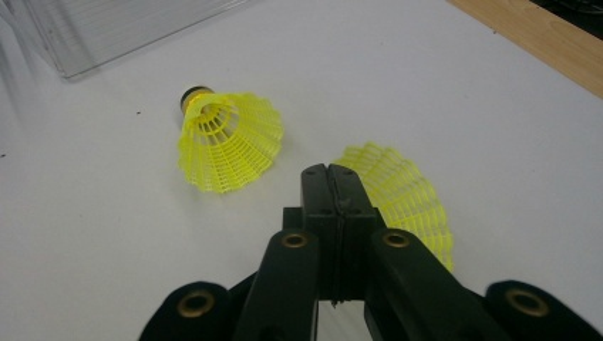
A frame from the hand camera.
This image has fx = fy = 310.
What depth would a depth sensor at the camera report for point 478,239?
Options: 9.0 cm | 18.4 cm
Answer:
18.4 cm
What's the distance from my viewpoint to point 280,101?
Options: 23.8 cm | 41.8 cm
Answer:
23.8 cm
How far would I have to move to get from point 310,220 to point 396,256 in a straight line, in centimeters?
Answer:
2.4 cm
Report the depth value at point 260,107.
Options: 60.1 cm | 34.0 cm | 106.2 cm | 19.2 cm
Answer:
19.2 cm
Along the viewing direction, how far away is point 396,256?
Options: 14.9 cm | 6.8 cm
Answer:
6.8 cm
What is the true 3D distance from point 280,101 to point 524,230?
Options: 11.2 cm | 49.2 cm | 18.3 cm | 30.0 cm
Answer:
18.3 cm
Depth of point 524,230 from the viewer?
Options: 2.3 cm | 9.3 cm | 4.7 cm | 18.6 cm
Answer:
18.6 cm
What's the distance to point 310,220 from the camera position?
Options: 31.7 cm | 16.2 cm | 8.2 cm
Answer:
8.2 cm
